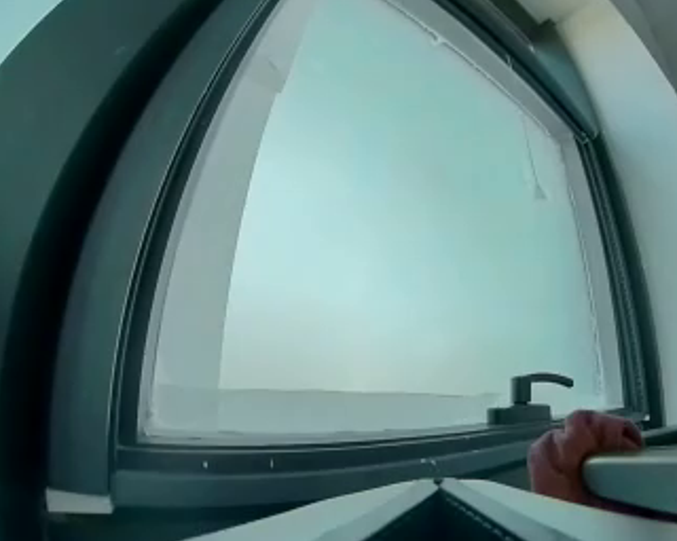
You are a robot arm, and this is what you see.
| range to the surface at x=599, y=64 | 31 inches |
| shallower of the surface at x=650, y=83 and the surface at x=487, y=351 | The surface at x=487, y=351 |
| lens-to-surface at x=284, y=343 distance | 10 inches |
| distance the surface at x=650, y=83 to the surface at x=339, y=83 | 39 inches |
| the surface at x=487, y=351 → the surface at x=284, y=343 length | 10 inches |
